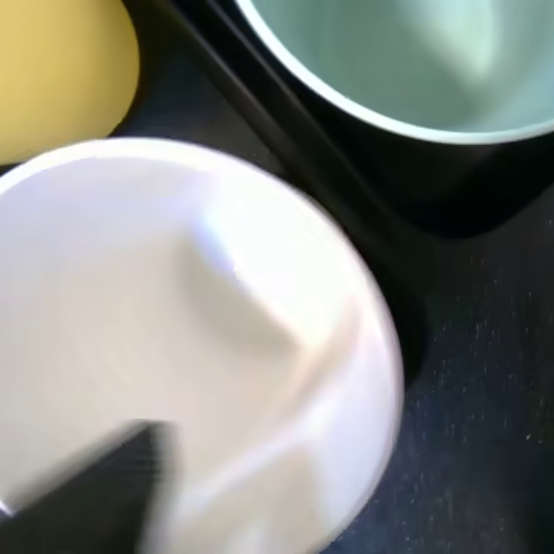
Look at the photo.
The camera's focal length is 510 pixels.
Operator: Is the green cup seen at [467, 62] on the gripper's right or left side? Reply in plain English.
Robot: The answer is right.
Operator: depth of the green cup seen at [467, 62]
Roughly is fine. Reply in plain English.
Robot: Estimated at 16 cm.
